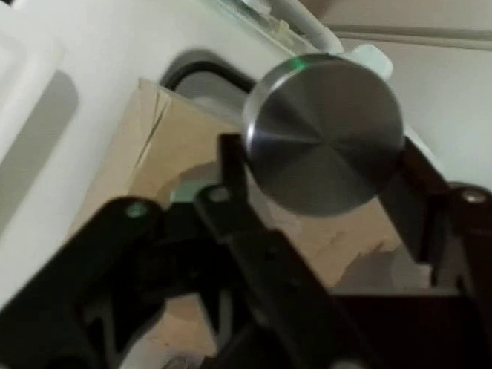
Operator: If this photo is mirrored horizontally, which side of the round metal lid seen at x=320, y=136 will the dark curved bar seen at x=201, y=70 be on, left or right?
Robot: right
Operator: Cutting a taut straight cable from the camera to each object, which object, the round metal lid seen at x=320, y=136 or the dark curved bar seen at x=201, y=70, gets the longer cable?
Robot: the dark curved bar
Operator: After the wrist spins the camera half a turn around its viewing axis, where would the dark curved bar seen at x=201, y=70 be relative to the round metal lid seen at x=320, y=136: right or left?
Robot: right
